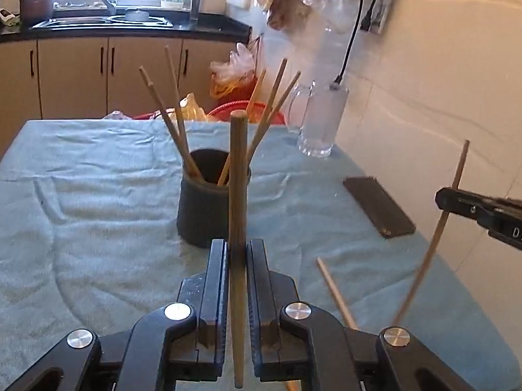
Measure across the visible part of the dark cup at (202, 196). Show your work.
Real size ~ 12.3 cm
Endpoints: (202, 247), (203, 149)
Apparent size = sqrt((203 - 202)**2 + (247 - 149)**2) = 98 px
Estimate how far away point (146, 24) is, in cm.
144.1
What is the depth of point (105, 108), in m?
1.522
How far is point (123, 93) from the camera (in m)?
1.507
